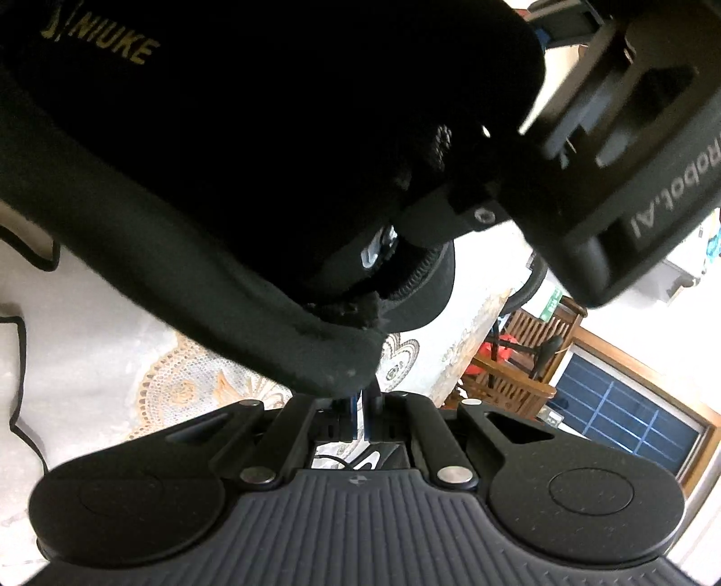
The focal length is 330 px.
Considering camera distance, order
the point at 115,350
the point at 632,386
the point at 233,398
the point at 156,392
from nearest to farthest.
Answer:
the point at 115,350
the point at 156,392
the point at 233,398
the point at 632,386

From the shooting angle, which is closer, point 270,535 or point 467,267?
point 270,535

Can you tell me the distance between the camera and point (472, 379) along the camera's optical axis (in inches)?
56.00

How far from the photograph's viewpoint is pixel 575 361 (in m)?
1.997

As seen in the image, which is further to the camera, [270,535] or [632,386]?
[632,386]

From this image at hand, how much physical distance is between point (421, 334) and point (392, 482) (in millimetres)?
358

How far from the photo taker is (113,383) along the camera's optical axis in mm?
152

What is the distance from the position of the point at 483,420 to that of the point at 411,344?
1.062 feet

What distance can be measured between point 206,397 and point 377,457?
31.6cm

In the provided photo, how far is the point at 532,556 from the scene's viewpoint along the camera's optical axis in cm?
3.4

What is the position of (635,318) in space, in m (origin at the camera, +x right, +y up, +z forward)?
(1.877, -0.160, 1.705)

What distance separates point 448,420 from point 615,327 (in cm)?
241.4

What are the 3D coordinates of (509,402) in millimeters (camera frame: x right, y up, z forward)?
(539, -380, 1066)

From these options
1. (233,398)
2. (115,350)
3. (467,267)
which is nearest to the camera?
(115,350)

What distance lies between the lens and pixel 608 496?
4.1 cm

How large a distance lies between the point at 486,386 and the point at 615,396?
139.7cm

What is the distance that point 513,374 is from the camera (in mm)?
1057

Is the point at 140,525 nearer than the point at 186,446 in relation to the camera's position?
Yes

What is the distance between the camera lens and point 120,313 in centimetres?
14.2

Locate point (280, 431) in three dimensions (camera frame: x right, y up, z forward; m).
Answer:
(-0.018, -0.032, 0.074)

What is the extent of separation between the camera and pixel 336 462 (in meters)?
0.410

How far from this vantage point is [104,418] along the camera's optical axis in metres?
0.153
